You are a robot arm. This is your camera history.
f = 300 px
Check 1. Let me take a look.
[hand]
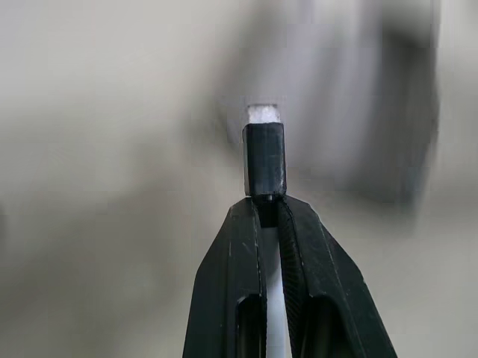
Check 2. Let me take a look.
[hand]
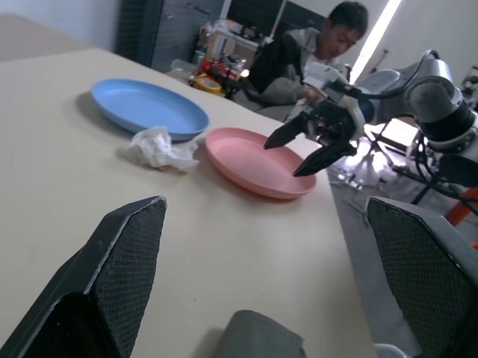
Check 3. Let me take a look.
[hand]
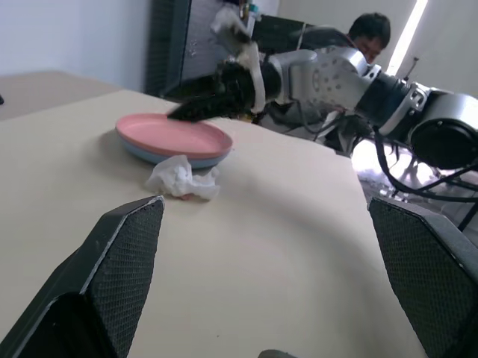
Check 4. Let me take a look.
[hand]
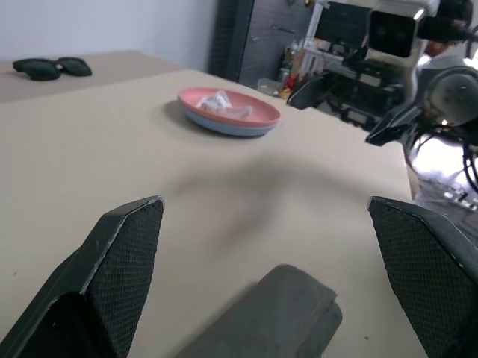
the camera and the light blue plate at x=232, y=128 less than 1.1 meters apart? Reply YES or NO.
YES

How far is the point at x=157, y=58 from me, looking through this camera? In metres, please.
0.862

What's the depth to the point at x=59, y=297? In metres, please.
0.055

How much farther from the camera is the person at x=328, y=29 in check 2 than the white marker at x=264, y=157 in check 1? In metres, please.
1.206

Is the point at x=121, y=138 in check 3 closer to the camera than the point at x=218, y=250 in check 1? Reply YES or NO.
NO

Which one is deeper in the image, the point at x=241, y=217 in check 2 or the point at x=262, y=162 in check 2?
point at x=262, y=162 in check 2

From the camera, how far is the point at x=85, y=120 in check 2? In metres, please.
0.417

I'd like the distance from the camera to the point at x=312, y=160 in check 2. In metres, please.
0.386

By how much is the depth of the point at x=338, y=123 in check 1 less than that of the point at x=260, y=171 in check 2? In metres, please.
0.271

